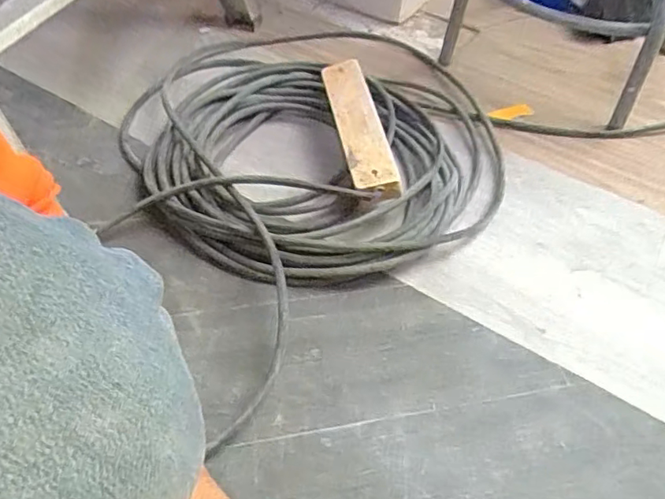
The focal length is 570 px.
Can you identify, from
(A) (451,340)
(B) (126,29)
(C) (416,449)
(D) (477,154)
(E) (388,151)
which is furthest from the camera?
(B) (126,29)

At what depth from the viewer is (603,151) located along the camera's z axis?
826 mm

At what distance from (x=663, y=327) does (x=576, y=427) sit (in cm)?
17.8

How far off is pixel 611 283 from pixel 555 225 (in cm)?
9.9

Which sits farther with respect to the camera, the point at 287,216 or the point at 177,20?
the point at 177,20

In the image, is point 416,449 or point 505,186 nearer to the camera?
point 416,449

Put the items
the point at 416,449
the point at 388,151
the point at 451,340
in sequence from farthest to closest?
the point at 388,151, the point at 451,340, the point at 416,449

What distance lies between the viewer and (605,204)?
759mm

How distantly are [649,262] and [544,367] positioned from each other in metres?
0.221

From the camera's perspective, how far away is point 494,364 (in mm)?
585

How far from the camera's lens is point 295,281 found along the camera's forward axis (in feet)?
2.098

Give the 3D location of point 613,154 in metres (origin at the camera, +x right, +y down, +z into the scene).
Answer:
(0.404, -0.136, 0.819)

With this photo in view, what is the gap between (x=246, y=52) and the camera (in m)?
0.961

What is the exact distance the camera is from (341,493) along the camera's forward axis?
0.492m

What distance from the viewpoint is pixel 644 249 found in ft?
2.303

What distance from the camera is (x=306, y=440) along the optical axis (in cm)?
52.2

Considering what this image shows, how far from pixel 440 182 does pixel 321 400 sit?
31.9 centimetres

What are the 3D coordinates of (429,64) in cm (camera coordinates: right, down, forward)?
(16.9, -32.4, 99.4)

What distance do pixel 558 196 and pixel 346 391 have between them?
0.408m

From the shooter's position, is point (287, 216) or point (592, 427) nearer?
point (592, 427)

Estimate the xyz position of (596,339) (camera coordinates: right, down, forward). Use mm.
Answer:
(284, 97, 614)

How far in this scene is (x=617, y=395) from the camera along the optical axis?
0.575m

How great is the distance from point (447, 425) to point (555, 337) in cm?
16.7
